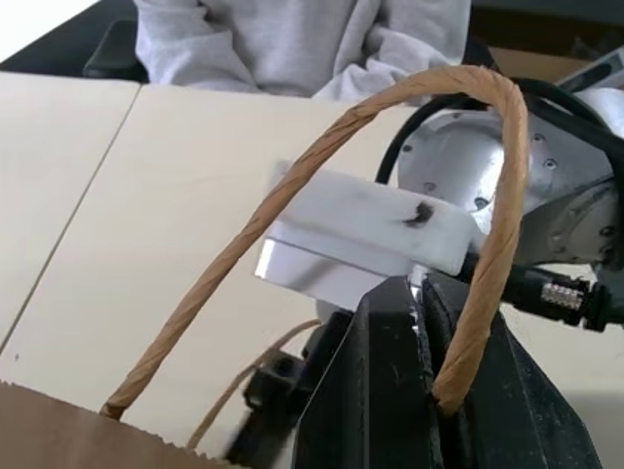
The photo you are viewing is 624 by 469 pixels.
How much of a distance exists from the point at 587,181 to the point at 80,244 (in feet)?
1.112

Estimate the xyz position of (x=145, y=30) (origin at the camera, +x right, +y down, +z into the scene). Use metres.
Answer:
(-0.228, -0.282, 0.835)

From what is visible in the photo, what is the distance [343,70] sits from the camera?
810mm

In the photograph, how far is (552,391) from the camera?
0.064 metres

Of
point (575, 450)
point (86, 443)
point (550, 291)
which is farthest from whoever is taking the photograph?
point (550, 291)

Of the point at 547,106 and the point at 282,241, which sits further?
the point at 547,106

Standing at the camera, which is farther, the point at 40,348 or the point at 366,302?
the point at 40,348

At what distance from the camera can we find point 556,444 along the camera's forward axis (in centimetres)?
5.8

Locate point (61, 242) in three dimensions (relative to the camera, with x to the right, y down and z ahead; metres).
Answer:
(-0.173, 0.006, 0.417)

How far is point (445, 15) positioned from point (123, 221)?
53.5 centimetres

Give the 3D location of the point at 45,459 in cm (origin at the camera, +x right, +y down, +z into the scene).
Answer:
(-5.3, 4.5, 11.8)

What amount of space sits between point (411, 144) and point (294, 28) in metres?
0.618

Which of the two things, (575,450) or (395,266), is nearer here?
(575,450)

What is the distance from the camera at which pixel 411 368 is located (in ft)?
0.214

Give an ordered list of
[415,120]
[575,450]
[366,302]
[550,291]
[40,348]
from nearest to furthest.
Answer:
[575,450] < [366,302] < [550,291] < [415,120] < [40,348]

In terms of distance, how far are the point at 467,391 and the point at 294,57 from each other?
31.82 inches

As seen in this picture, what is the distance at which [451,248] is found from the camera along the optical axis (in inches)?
5.27

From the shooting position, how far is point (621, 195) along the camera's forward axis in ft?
0.645

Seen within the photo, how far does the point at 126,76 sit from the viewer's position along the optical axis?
865 mm

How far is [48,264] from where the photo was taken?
1.317 feet

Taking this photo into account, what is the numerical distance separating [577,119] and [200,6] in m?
0.742

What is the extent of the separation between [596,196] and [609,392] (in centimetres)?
20.3

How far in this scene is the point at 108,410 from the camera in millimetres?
137
